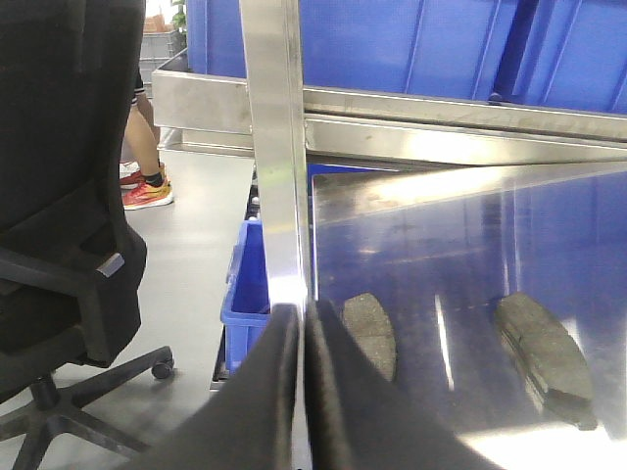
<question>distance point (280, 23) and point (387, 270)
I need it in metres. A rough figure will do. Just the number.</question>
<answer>0.27</answer>
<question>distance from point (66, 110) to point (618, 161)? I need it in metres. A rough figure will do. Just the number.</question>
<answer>0.74</answer>
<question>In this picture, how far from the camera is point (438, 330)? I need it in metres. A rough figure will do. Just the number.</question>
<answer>0.36</answer>
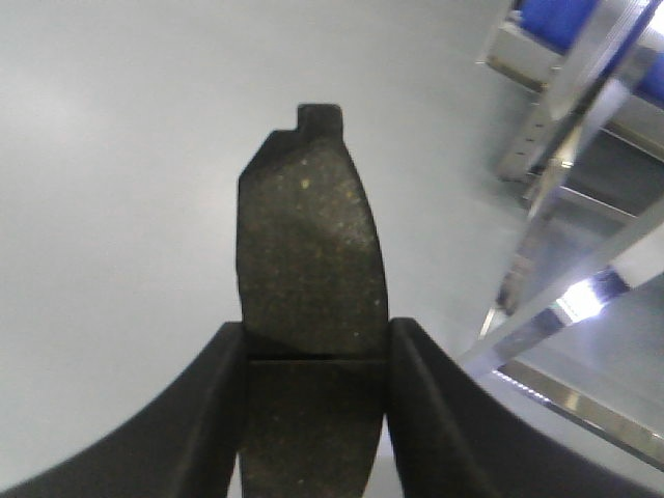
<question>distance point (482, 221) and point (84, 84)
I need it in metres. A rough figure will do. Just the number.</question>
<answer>1.03</answer>
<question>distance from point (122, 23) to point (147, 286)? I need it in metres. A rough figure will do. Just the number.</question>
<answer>0.91</answer>
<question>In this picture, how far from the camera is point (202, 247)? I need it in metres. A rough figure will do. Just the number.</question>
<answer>1.10</answer>
